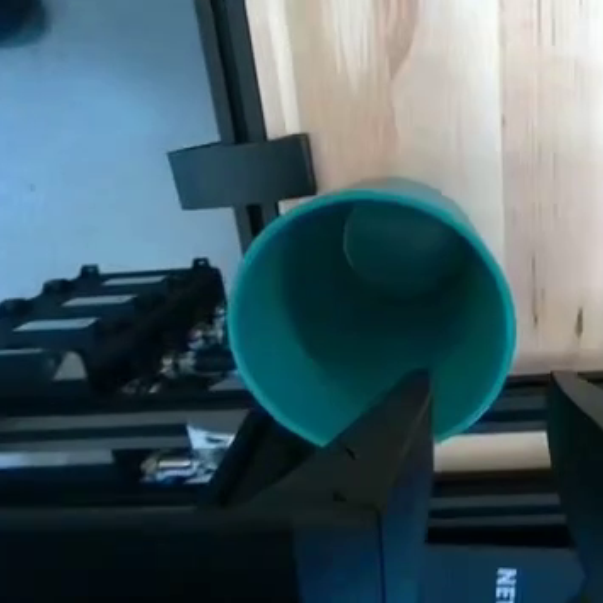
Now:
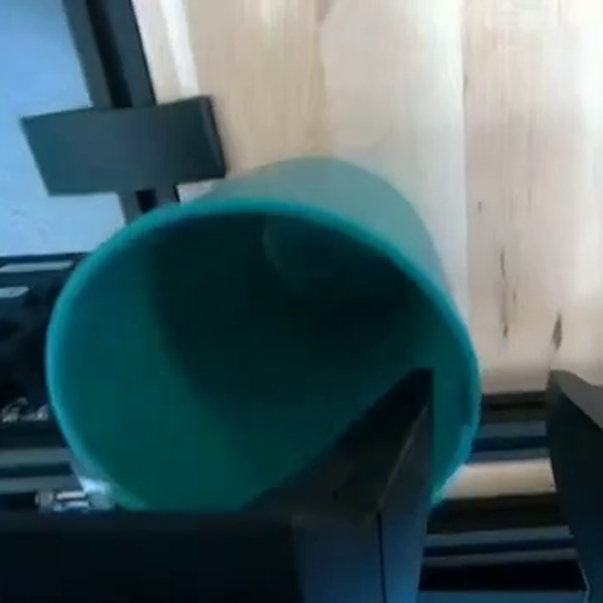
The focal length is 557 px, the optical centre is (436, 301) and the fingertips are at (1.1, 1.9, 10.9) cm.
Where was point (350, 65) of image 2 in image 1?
[415, 110]
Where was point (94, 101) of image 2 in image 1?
[222, 138]
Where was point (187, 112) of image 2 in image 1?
[290, 144]
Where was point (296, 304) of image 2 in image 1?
[367, 296]
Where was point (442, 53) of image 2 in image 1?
[485, 99]
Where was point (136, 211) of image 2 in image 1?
[247, 224]
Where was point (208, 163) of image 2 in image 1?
[303, 184]
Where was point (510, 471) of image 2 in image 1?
[537, 444]
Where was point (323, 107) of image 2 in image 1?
[394, 142]
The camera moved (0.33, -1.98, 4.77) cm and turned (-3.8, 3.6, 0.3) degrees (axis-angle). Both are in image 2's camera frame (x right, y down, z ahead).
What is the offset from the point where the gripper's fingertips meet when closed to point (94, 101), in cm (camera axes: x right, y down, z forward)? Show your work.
In image 1: (222, 138)
Lens distortion: small
Corrected for the turn = (222, 138) rotated by (3.8, -3.6, -0.3) degrees = (174, 93)
Parallax in x = 174 - 94 = 80 px
Pixels from centre = 174 - 436 = -262 px
Depth = (focal length × move right - pixels from centre × move ahead) / parallax = (557 × 0.33 - (-262) × 4.77) / 80 = (183.81 - (-1249.74)) / 80 = 1433.55 / 80 = 17.9 cm
Right of the camera = (x - centre x) × depth / focal length = (94 - 436) × 17.9 / 557 = -11.0 cm
Down from the camera = (y - centre y) × depth / focal length = (101 - 301) × 17.9 / 557 = -6.4 cm
From the fingertips = (right, down, depth) - fingertips = (-11.0, -6.4, 17.9) - (1.1, 1.9, 10.9) = (-12.1, -8.3, 7.0) cm
Between the fingers? no
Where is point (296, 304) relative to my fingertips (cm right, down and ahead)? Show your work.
In image 1: (367, 296)
Lens distortion: small
Corrected for the turn = (367, 296) rotated by (3.8, -3.6, -0.3) degrees = (331, 259)
Parallax in y = 259 - 304 = -45 px
Pixels from centre = 259 - 301 = -42 px
Depth = (focal length × move down - pixels from centre × move ahead) / parallax = (557 × (-1.98) - (-42) × 4.77) / (-45) = (-1102.86 - (-200.34)) / (-45) = -902.52 / (-45) = 20.1 cm
Right of the camera = (x - centre x) × depth / focal length = (296 - 436) × 20.1 / 557 = -5.1 cm
Down from the camera = (y - centre y) × depth / focal length = (304 - 301) × 20.1 / 557 = 0.1 cm
From the fingertips = (right, down, depth) - fingertips = (-5.1, 0.1, 20.1) - (1.1, 1.9, 10.9) = (-6.2, -1.8, 9.2) cm
Between the fingers? no
